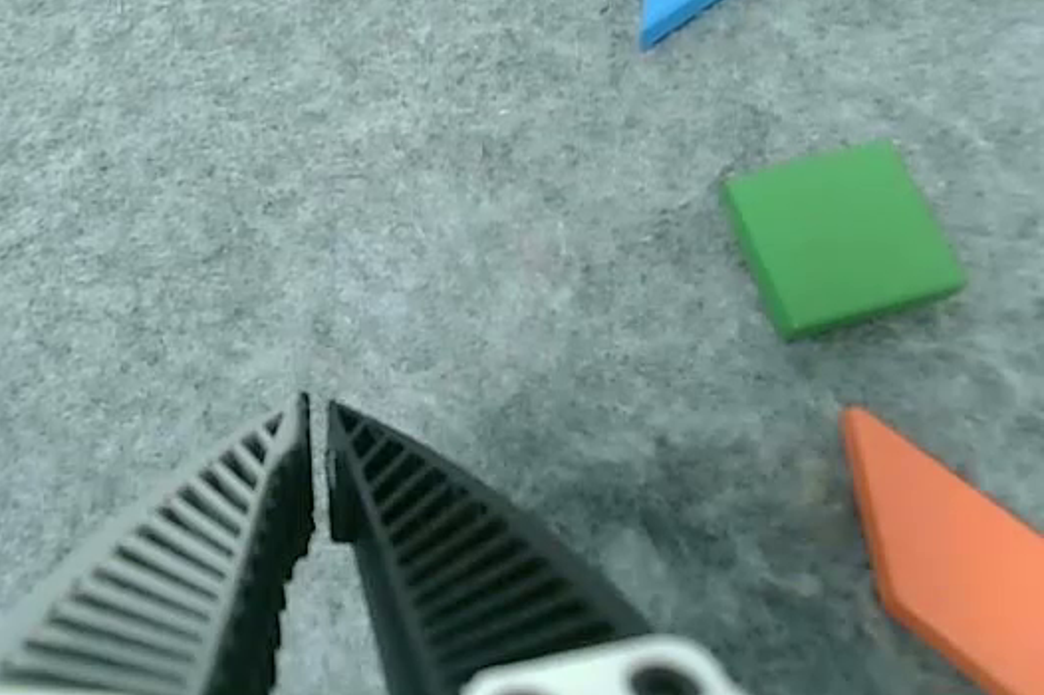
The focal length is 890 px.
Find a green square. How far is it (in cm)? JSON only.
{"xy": [844, 235], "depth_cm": 18.3}
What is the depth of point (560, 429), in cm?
18.3
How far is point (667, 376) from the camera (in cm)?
18.5
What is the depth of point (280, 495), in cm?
10.9
